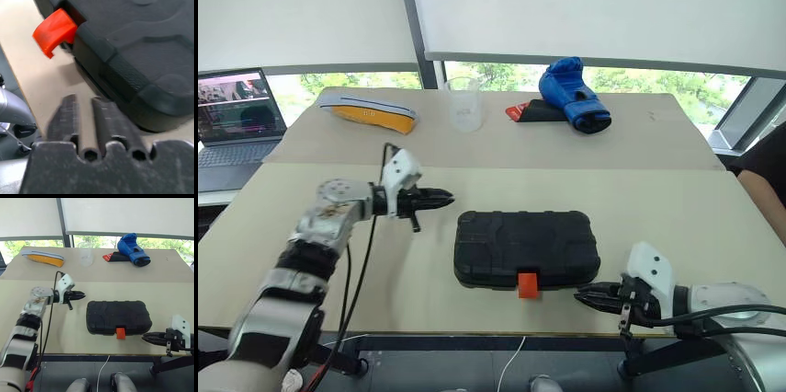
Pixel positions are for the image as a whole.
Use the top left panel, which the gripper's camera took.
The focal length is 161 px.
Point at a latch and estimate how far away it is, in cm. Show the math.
Location: (55, 30)
Edge pixels: (38, 45), (72, 20)
Size in the image = √((72 - 38)² + (45 - 20)²) = 42 px
Physical size ≈ 3.7 cm
Distance = focal length · physical size / size in the image = 161 · 3.7 / 42 = 14.2 cm
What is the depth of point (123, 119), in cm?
7.8
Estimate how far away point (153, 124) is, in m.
0.121
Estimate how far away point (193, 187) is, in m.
0.046
